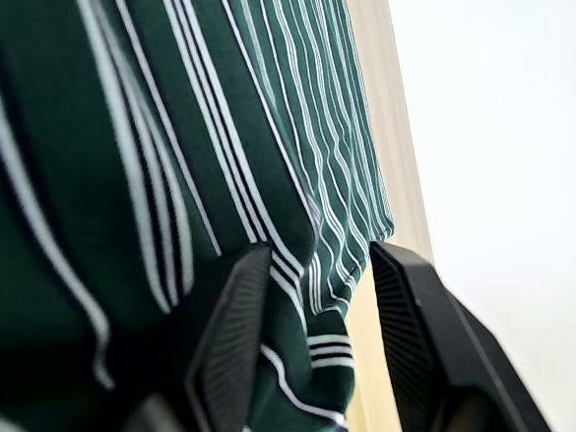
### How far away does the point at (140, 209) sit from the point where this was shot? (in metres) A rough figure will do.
Estimated at 0.07 metres.

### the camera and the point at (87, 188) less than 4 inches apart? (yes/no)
Yes.

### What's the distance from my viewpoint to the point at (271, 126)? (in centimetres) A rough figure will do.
Approximately 12 centimetres.

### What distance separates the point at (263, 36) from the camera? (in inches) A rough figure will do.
I'd estimate 5 inches.

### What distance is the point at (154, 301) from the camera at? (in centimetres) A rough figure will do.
It's roughly 7 centimetres from the lens.

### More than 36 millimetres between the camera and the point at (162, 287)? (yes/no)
Yes.

